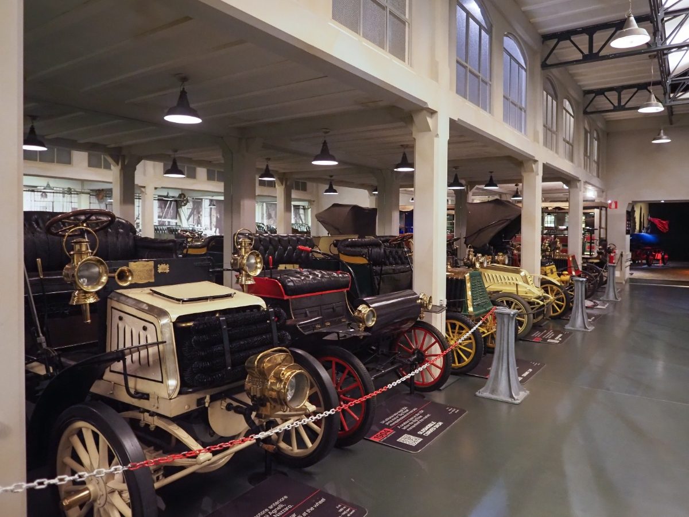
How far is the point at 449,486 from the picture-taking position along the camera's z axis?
119 inches

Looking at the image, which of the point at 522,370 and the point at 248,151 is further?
the point at 248,151

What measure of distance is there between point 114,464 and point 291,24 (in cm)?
277

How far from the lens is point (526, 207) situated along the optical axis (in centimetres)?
875

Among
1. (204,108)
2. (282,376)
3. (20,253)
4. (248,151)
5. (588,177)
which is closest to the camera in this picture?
(20,253)

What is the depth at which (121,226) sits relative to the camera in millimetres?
5234

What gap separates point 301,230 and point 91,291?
779 inches

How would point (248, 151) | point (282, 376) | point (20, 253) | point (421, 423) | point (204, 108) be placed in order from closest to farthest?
point (20, 253), point (282, 376), point (421, 423), point (204, 108), point (248, 151)

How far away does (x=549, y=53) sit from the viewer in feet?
28.3

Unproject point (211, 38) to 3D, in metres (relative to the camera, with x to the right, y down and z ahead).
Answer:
(-1.20, -1.99, 4.34)

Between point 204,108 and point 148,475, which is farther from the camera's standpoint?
point 204,108

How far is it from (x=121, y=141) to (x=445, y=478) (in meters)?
9.17

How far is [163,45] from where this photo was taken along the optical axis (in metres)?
4.54

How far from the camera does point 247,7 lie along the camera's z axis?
284 cm

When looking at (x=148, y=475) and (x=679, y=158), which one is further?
(x=679, y=158)

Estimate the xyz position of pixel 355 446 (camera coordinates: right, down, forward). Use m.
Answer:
(0.08, 1.40, 3.58)

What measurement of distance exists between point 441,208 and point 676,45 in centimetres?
578

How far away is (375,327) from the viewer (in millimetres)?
3836

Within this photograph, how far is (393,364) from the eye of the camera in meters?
4.84

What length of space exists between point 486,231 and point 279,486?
6582 mm

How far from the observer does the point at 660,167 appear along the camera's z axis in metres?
15.9

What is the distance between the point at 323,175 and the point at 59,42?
1043 cm

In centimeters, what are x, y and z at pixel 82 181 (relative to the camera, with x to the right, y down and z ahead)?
(-764, -226, 1402)
